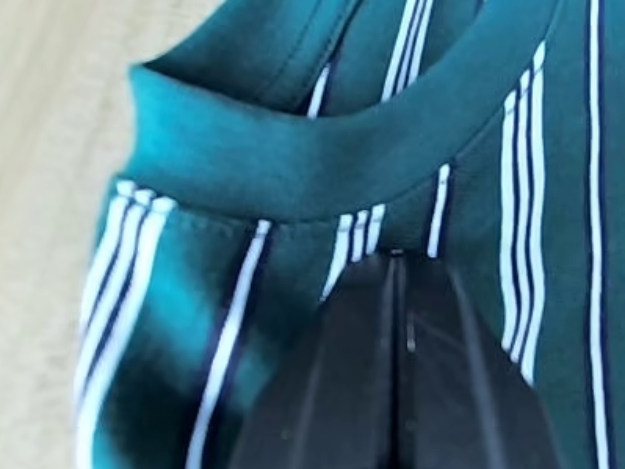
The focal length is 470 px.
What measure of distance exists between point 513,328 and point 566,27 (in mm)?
86

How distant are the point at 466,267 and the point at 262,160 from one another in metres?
0.052

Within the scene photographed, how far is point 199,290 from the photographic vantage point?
0.309 ft

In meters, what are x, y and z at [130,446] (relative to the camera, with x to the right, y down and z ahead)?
(-0.033, 0.039, 0.091)

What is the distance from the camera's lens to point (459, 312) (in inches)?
2.72

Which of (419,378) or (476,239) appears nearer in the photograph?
(419,378)

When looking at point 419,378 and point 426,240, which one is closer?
point 419,378

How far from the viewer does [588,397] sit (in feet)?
0.346

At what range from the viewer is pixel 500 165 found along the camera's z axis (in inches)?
4.53

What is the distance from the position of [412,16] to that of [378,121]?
0.104 feet

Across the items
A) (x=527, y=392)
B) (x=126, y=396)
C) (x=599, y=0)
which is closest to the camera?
(x=527, y=392)

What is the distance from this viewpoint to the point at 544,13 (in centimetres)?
12.7

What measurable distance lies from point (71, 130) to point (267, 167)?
4.4 centimetres

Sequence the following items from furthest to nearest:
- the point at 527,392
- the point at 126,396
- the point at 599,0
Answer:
the point at 599,0
the point at 126,396
the point at 527,392

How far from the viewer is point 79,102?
0.358 ft

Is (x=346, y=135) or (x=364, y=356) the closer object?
(x=364, y=356)

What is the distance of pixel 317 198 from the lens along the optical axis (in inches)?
3.99

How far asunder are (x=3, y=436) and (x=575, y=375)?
0.120 m

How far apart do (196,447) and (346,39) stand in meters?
0.093

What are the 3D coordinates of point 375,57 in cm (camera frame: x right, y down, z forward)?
(1.5, -4.2, 11.2)

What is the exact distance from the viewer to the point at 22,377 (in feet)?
0.321

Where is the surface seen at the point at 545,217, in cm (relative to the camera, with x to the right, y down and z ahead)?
(5.8, -0.4, 11.4)

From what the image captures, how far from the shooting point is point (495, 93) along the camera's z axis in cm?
11.8
